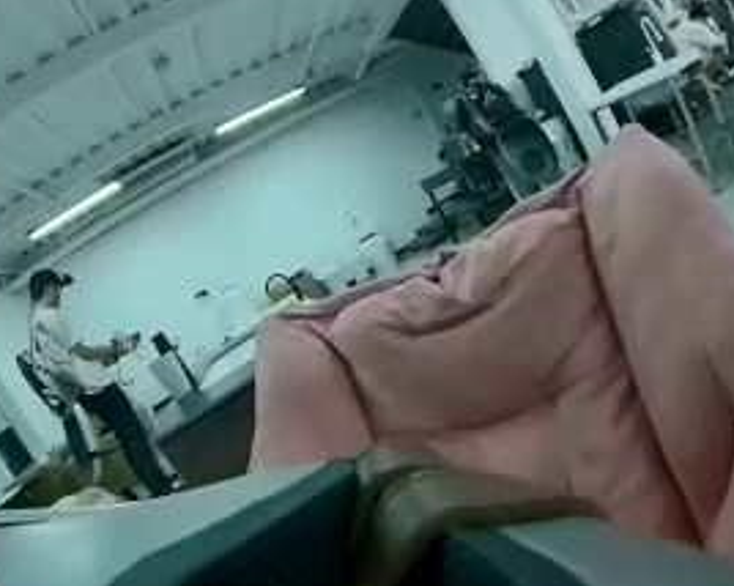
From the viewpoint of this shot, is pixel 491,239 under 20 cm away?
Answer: No.
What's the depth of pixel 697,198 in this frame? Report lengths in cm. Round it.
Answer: 33 cm.
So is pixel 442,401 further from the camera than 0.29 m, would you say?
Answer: Yes.
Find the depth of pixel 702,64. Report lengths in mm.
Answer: 1932 mm.
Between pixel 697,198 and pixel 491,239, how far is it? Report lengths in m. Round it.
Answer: 0.24 m.
